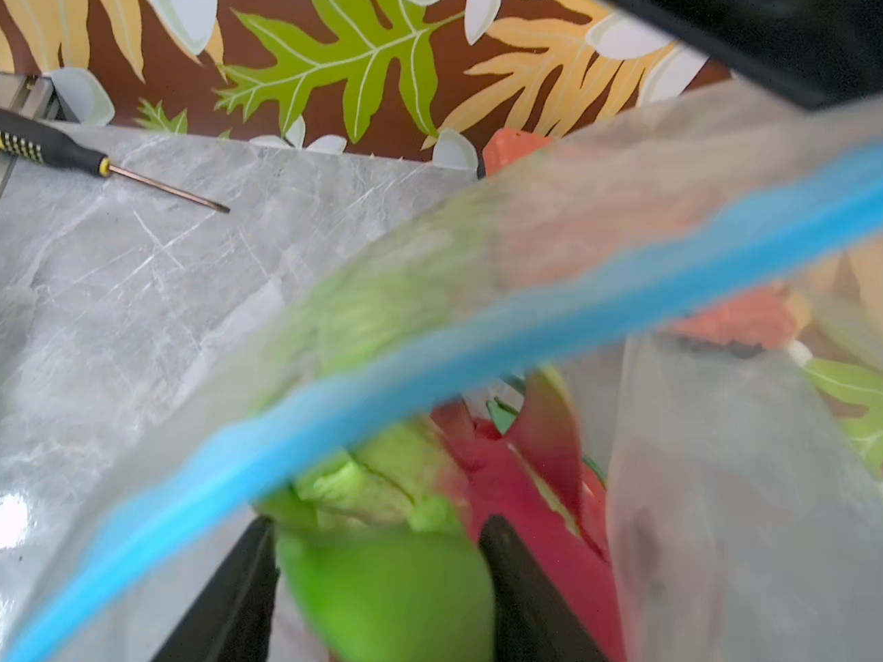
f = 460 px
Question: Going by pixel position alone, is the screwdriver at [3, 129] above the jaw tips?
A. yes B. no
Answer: A

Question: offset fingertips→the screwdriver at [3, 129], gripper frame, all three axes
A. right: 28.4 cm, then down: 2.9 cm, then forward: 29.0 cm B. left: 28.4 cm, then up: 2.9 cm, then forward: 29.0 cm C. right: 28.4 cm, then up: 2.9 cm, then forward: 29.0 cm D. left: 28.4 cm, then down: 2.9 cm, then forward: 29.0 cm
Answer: B

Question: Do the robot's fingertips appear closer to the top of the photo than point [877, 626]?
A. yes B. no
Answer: A

